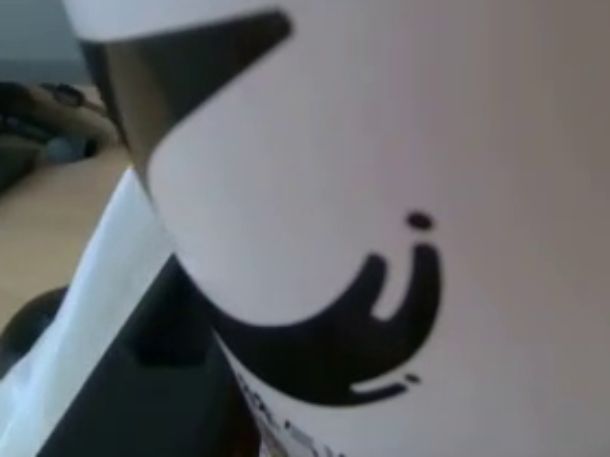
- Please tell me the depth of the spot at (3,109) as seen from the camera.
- 0.693 m
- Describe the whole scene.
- A white, rounded container with bold black graphics fills most of the view, very close to the camera. To the left there is a white sheet-like item, a dark shape and a tan surface with some blurry dark objects on it. The picture is soft and out of focus.
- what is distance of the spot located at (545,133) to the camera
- 0.047 m
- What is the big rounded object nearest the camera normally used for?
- Probably holding some kind of product
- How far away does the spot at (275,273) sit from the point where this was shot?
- 0.064 m
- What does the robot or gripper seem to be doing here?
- Reaching for or handling a white container
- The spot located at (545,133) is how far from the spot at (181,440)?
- 0.051 m
